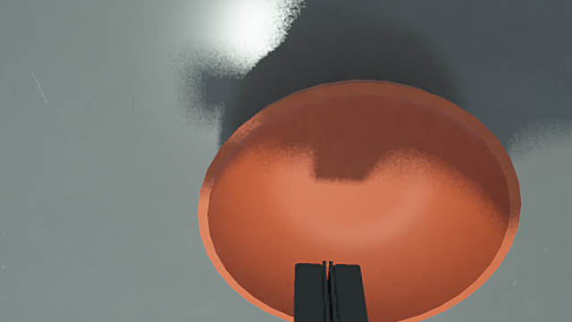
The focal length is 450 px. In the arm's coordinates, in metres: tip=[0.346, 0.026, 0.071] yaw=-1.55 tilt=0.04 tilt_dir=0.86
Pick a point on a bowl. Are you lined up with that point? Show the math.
Bowl: pixel (361, 199)
Going straight down, the gripper lands at: (323, 186)
Offset right in the picture ≈ 0.014 m
Offset up in the picture ≈ -0.005 m
Picture right, in the arm's axes = (cos(yaw), sin(yaw)) = (cos(-1.55), sin(-1.55)) = (0.021, -1.000)
Picture up, in the arm's axes = (-sin(yaw), cos(yaw)) = (1.000, 0.021)
Move = offset right × picture right + offset up × picture up = 0.014 × (0.021, -1.000) + (-0.005) × (1.000, 0.021) = (-0.005, -0.014) m
New position = tip + move = (0.346, 0.026) + (-0.005, -0.014) = (0.341, 0.012) m
Distance to move = √((-0.005)² + (-0.014)²) = 0.015 m
Lined up (within 0.02 m)? 0.015 < 0.02, so yes
